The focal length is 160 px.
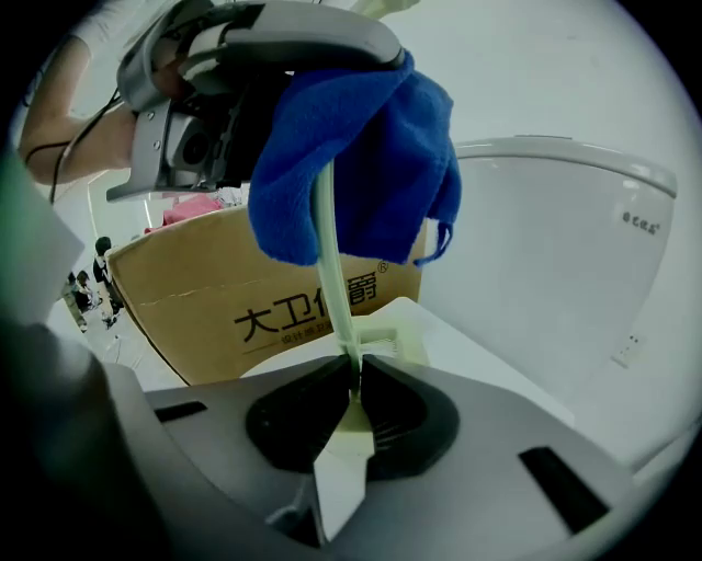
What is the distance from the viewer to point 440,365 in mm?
198

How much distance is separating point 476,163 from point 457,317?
0.256 metres

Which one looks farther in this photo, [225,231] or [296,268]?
[296,268]

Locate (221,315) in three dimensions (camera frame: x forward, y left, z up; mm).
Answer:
(269, 262, -80)

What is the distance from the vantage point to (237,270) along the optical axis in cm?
26.2

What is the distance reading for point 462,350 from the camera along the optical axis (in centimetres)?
21.1

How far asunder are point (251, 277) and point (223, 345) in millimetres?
176

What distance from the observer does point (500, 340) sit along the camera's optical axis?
0.203 meters

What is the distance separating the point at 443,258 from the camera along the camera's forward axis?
0.277m

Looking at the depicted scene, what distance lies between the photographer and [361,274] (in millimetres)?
407

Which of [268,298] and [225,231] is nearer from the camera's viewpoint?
[225,231]

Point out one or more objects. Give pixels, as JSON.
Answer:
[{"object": "thin pale-green handle", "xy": [332, 279]}, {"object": "blue cloth", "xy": [358, 153]}]

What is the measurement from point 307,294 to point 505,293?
1.160 feet

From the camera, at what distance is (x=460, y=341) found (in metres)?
0.226

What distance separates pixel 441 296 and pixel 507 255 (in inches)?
5.79

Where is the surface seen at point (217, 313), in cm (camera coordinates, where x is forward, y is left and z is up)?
(26.5, 26.7, -7.8)

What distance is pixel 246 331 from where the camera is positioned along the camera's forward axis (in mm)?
304

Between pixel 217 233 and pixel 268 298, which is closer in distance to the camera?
pixel 217 233
